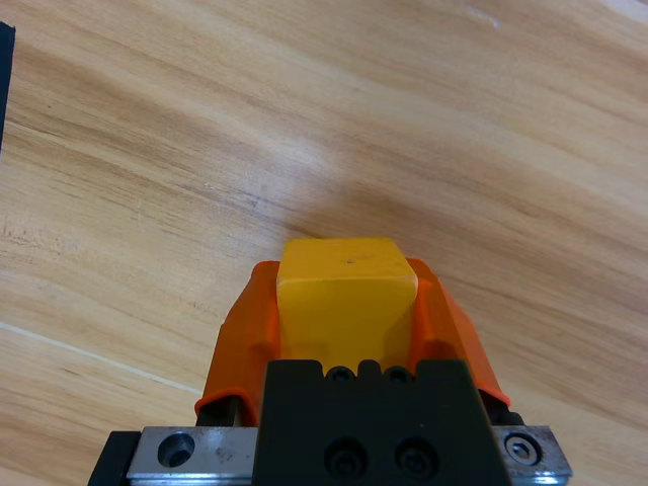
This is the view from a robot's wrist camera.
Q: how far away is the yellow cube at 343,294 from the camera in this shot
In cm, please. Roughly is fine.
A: ~11 centimeters.
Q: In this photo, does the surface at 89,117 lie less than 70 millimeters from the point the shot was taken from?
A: No.
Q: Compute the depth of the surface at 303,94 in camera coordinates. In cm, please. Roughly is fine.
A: ~15 centimeters.
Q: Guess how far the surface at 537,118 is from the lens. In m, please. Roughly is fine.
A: ~0.15 meters.
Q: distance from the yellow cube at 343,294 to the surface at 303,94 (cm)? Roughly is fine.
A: ~8 centimeters.
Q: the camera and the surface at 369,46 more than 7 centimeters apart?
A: Yes.
